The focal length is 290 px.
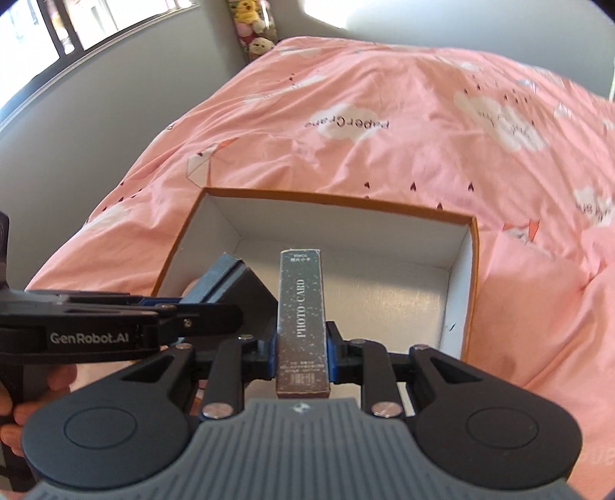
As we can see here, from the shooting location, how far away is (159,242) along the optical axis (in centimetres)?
36.7

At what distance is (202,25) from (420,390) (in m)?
2.074

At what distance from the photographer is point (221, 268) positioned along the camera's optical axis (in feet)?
0.627

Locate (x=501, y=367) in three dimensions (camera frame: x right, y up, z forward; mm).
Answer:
(182, -99, 207)

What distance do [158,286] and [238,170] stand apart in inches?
10.19

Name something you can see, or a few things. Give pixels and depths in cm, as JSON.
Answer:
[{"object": "pink PaperCrane duvet", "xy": [384, 127], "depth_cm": 49.6}, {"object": "dark PHOTO CARD box", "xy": [302, 319], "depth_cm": 12.0}, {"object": "grey case", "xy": [238, 284], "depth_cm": 18.2}]

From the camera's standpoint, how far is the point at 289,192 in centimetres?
28.3

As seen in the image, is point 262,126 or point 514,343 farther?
point 262,126

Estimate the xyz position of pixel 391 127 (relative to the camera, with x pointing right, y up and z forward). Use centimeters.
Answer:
(16.6, 24.9, 48.8)

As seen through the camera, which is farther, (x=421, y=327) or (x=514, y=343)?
(x=421, y=327)

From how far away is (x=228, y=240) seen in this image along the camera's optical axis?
1.256 ft

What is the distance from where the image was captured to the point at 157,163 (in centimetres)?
55.2

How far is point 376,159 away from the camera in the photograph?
0.456 m

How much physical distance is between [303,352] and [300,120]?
544 millimetres

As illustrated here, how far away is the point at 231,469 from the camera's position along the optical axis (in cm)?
3.9

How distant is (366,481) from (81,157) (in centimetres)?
154.8

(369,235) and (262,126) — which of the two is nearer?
(369,235)

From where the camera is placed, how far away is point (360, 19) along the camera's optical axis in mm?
1352
